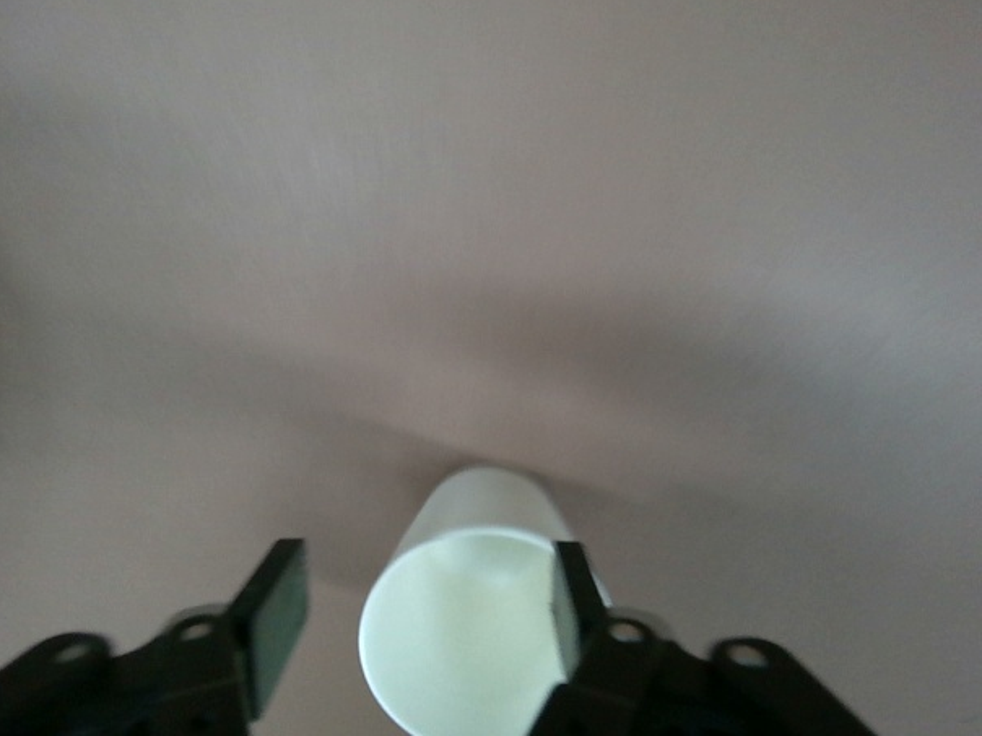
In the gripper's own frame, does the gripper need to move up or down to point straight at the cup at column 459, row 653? down
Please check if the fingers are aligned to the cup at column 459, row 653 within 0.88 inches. no
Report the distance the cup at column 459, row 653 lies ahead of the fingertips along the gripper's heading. about 0.053 meters
